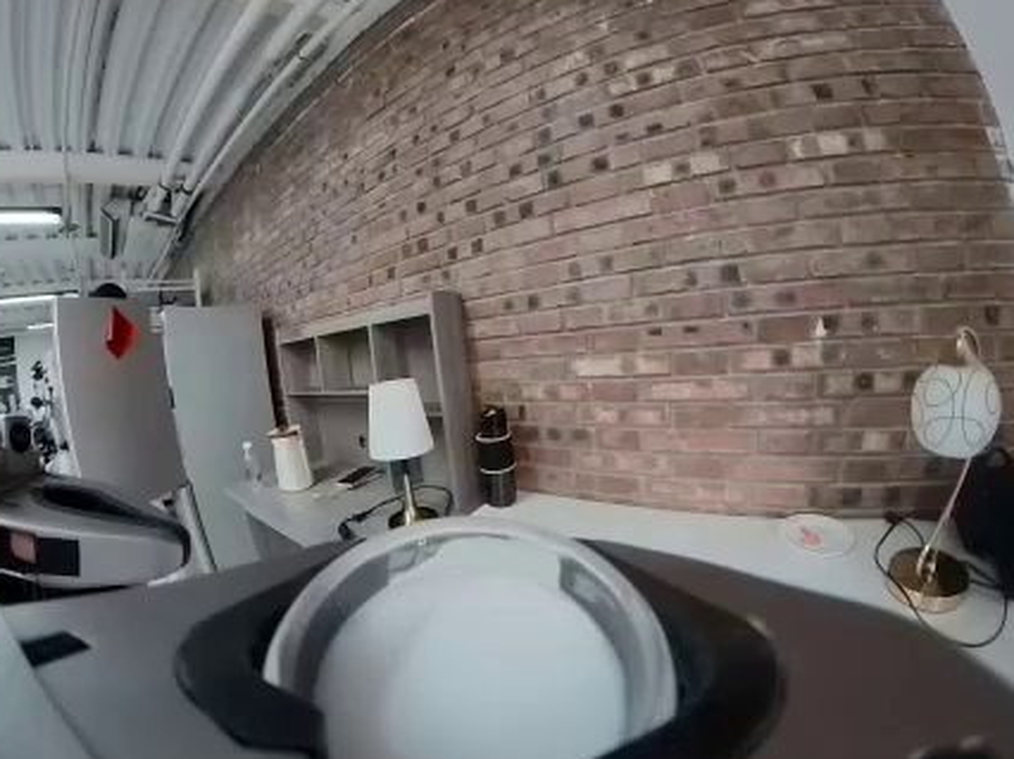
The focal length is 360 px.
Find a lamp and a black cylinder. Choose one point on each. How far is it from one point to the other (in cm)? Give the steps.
Lamp: pixel (396, 410), depth: about 81.9 cm
Black cylinder: pixel (496, 448), depth: about 88.5 cm
Gap across the image: about 25.8 cm
Depth gap = 88.5 - 81.9 = 6.6 cm
Total distance = sqrt(gap across the image^2 + depth gap^2) = sqrt(25.8^2 + 6.6^2) = 26.6 cm
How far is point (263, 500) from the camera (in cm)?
110.7
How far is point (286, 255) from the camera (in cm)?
164.1
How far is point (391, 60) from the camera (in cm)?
108.3
